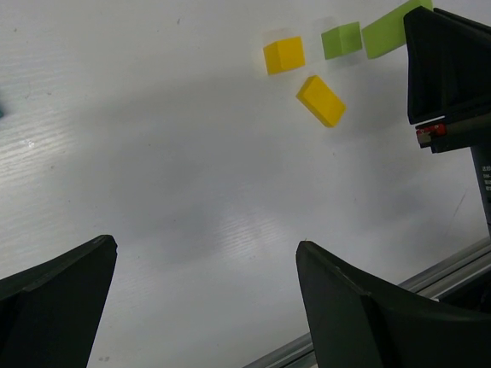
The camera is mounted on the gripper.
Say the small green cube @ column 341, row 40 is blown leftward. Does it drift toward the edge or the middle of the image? The middle
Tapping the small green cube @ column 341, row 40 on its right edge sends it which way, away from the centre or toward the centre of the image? Toward the centre
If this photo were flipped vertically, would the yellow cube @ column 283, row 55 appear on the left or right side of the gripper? Right
